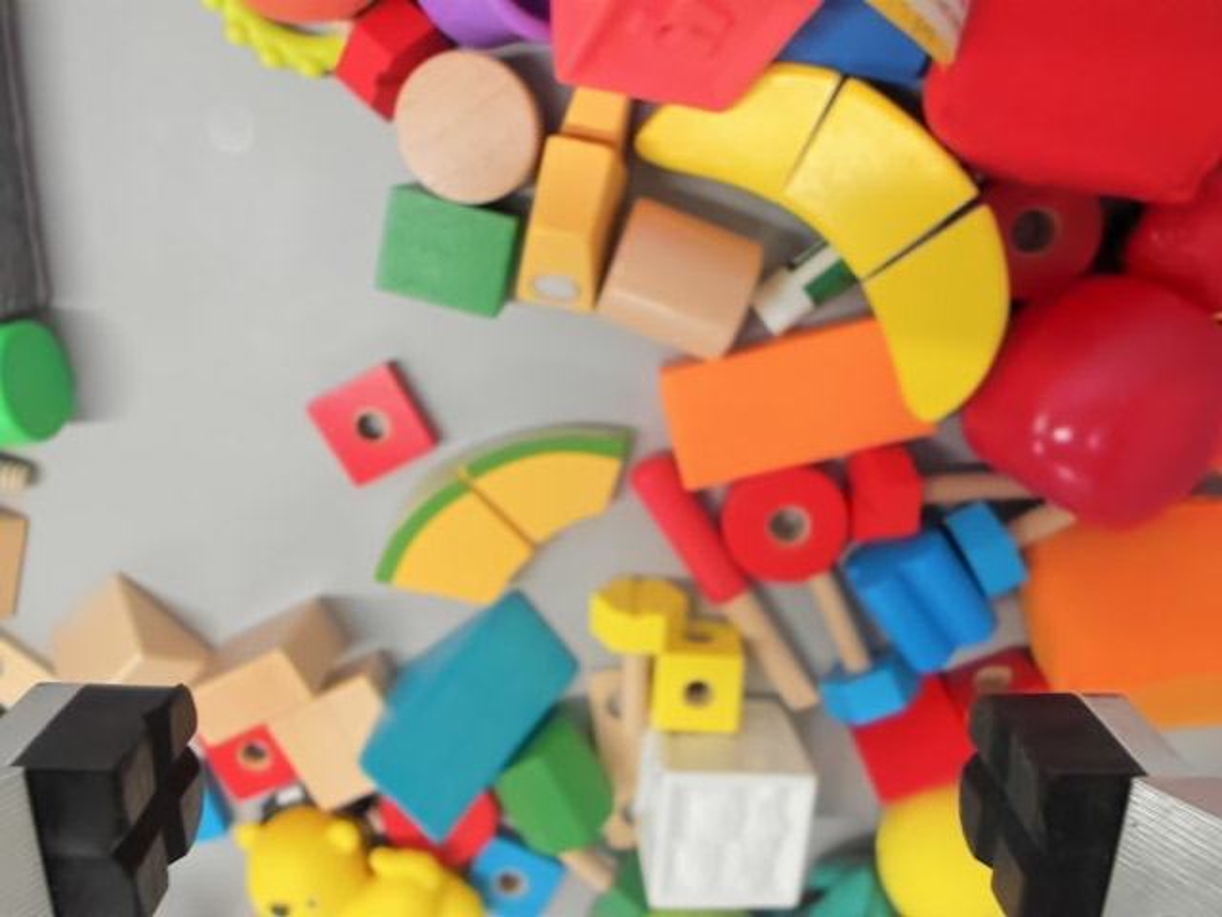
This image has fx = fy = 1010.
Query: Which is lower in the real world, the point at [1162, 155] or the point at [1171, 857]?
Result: The point at [1162, 155].
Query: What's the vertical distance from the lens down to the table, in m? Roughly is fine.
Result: 0.35m.
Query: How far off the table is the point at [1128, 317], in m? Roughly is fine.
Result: 0.06m.
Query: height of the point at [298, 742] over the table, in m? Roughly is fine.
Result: 0.02m.
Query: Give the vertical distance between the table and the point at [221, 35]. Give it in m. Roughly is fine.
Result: 0.00m.
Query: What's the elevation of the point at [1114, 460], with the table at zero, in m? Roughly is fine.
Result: 0.07m.
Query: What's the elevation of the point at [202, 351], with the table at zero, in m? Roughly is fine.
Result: 0.00m.
